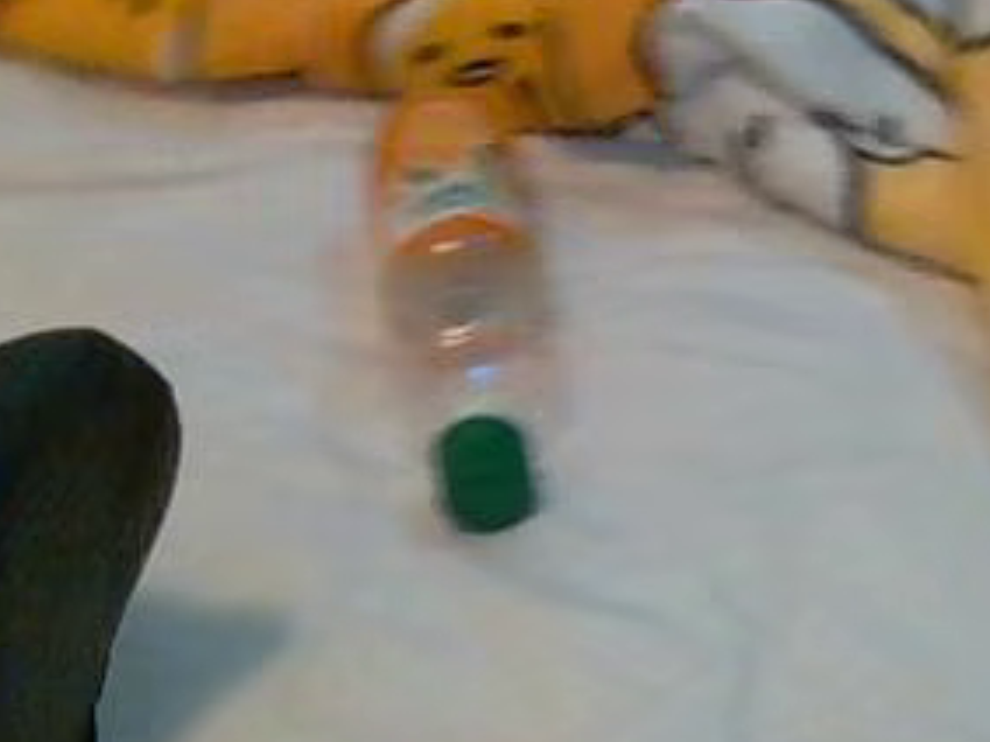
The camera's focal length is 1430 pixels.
Check whether the width of the bottle is under 0.84 in.
Answer: no
How far off is the bottle at pixel <460, 250> from the green cap at pixel <481, 460>? Answer in inches. Use a full sentence.
Answer: The distance of the green cap at pixel <481, 460> from the bottle at pixel <460, 250> is about 3.3 in.
Looking at the green cap, how wide is it? Answer in inches. Use a full sentence.
Answer: From the image, the width of the green cap is estimated at 1.1 in.
